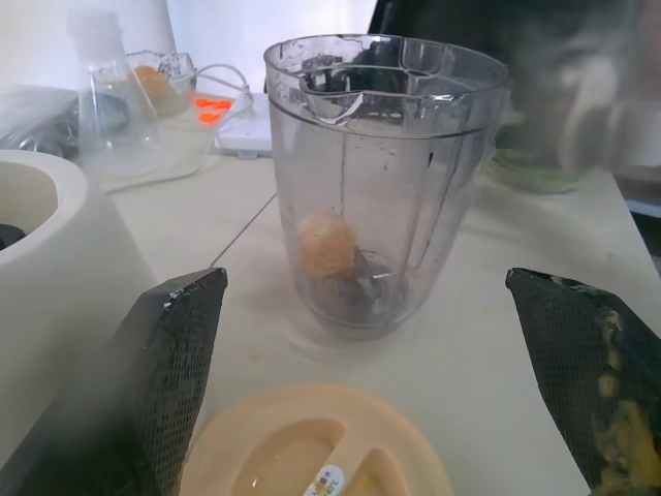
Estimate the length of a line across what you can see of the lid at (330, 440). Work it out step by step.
Real size ~ 11.2 cm
Edges: (198, 440), (427, 440)
Size in the image = 427 - 198 = 229 px
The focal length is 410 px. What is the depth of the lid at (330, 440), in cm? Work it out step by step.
Distance = focal length * real size / size in the image = 410 * 11.2 / 229 = 20.1 cm
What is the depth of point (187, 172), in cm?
47.8
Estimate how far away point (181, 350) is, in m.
0.070
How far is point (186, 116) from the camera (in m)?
0.621
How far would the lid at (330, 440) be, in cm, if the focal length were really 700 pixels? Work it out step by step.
Distance = focal length * real size / size in the image = 700 * 11.2 / 229 = 34.2 cm
